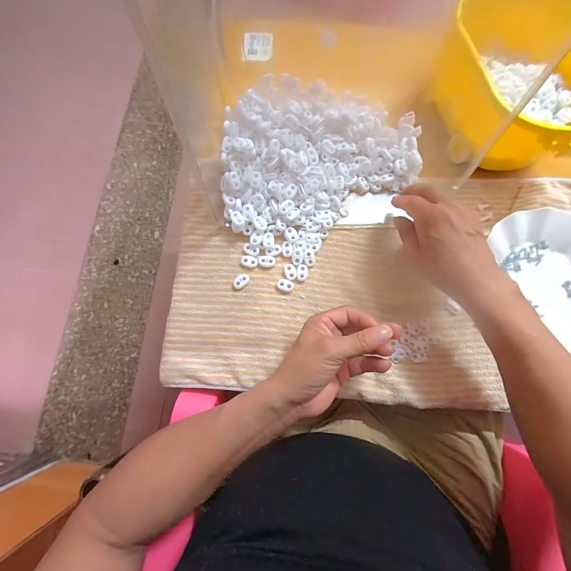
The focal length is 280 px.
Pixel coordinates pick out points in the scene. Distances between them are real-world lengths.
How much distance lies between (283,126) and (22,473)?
0.931 m

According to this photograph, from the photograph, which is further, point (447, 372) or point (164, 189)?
point (164, 189)

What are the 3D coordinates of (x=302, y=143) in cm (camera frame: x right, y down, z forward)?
(2.2, -18.9, 36.5)

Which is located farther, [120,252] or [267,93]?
[120,252]

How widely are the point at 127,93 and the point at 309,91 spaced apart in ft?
4.068

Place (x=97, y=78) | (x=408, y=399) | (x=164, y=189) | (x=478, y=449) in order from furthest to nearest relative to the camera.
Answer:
(x=97, y=78) > (x=164, y=189) > (x=478, y=449) > (x=408, y=399)

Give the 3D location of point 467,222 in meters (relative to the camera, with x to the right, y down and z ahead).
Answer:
(0.185, -0.064, 0.280)

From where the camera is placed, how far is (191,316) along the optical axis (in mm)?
358

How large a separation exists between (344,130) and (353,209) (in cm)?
31.7

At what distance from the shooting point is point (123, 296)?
0.885 m

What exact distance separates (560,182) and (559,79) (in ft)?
0.438

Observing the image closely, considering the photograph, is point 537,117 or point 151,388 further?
point 151,388

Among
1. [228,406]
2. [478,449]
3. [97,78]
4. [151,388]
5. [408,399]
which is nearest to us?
[228,406]

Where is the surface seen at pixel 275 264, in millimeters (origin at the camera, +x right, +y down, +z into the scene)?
(-13, -29, 373)

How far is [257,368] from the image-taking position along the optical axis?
1.124ft

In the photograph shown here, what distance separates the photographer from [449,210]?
0.922 ft

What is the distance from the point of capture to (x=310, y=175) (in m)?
0.371

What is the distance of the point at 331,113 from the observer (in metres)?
0.358

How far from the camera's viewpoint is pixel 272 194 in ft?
1.213

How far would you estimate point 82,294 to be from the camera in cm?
86.8

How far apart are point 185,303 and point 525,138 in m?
0.457

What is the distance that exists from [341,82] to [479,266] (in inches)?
31.83

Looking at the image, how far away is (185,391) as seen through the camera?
13.57 inches
